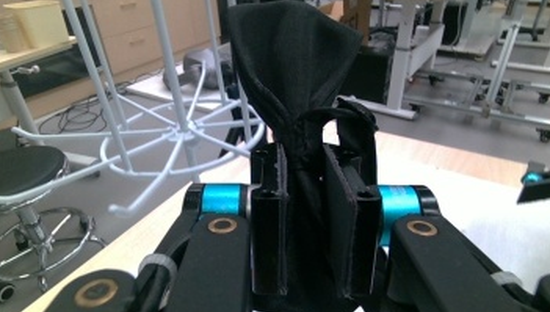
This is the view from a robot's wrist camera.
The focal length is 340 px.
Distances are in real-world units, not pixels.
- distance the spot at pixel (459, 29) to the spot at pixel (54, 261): 3.40 m.
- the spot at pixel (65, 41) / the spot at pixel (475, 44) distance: 3.19 m.
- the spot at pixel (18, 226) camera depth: 1.18 m.
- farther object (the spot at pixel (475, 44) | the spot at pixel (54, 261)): The spot at pixel (475, 44).
